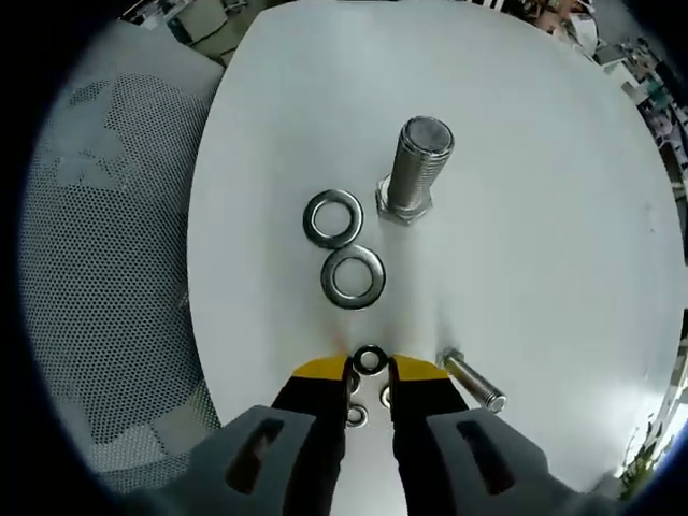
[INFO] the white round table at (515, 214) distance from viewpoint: 130 millimetres
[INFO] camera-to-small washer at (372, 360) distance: 123 millimetres
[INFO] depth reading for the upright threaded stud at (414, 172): 80 millimetres
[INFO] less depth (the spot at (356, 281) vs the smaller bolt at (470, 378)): the smaller bolt at (470, 378)
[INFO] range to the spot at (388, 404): 118 millimetres
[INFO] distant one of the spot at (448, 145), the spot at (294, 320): the spot at (294, 320)
